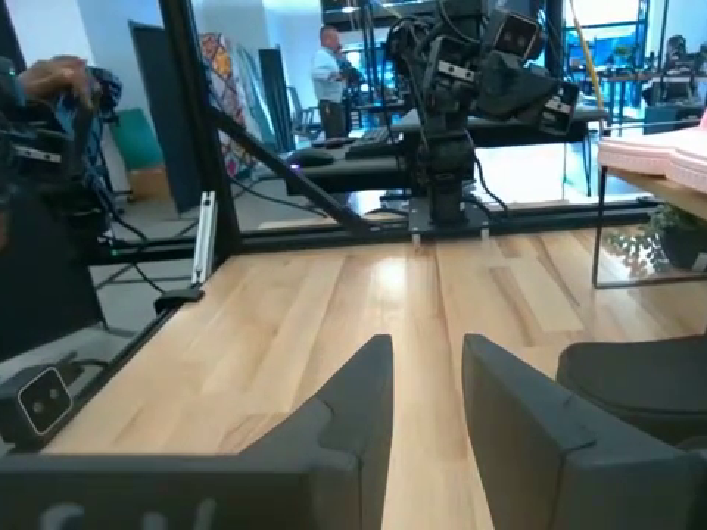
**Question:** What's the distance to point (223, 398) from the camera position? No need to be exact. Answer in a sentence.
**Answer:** Point (223, 398) has a depth from the camera of 42 cm.

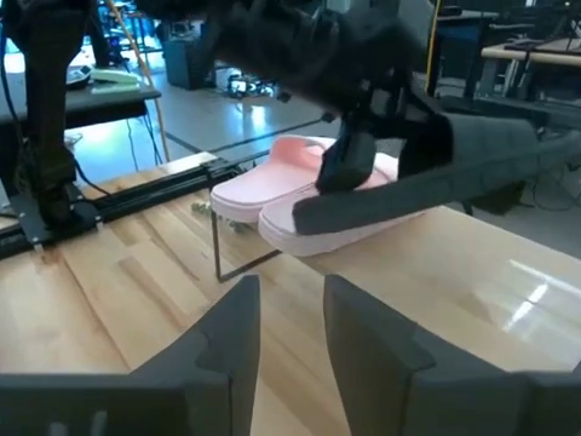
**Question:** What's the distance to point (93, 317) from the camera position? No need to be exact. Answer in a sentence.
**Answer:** Point (93, 317) has a depth from the camera of 51 cm.

